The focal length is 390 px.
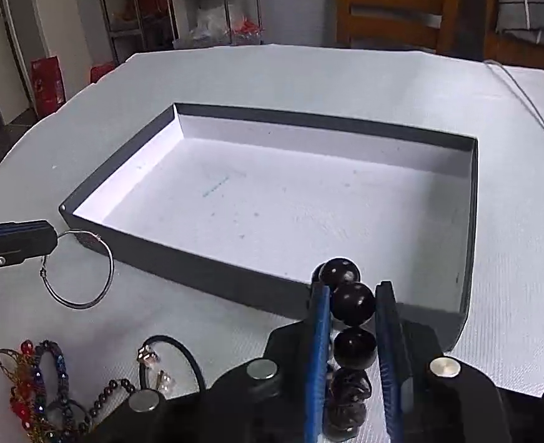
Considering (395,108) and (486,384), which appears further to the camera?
(395,108)

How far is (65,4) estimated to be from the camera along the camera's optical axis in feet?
6.187

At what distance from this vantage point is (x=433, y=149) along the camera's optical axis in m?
0.286

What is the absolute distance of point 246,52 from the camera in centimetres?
58.7

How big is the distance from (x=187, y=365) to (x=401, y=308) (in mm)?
126

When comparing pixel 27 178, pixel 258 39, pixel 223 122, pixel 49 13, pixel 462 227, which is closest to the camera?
pixel 462 227

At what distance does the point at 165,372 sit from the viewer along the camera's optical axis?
0.681ft

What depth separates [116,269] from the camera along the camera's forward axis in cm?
27.5

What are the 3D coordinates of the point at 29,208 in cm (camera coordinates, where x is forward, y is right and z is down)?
(35.9, -26.8, -1.1)

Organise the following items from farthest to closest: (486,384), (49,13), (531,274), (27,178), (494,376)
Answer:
(49,13)
(27,178)
(531,274)
(494,376)
(486,384)

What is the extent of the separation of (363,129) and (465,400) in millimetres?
272

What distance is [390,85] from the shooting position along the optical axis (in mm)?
435

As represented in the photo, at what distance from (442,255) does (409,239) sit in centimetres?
2.6

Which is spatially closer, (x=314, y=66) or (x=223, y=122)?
(x=223, y=122)

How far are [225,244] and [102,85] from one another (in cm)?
47.6

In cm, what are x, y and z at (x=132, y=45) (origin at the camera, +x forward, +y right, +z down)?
(235.4, -102.3, -118.0)

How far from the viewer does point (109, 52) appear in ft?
7.731

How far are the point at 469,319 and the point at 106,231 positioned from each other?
0.243 metres

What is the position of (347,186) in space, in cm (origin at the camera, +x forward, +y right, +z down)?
(30.1, 6.0, -2.8)

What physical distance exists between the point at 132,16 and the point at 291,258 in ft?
8.473

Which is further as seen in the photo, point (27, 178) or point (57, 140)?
point (57, 140)

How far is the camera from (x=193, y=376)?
0.675 feet

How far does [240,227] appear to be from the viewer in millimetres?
284
